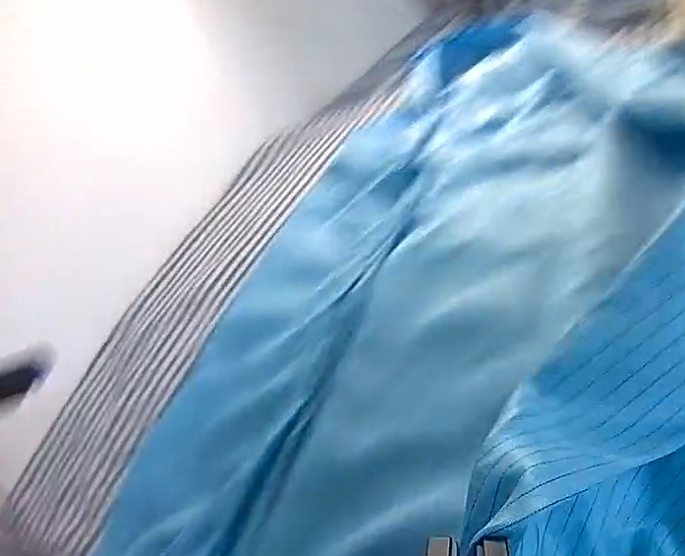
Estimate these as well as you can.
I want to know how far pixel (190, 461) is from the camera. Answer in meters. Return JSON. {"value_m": 0.383}
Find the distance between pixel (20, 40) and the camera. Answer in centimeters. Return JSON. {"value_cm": 71.4}
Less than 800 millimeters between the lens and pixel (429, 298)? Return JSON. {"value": true}
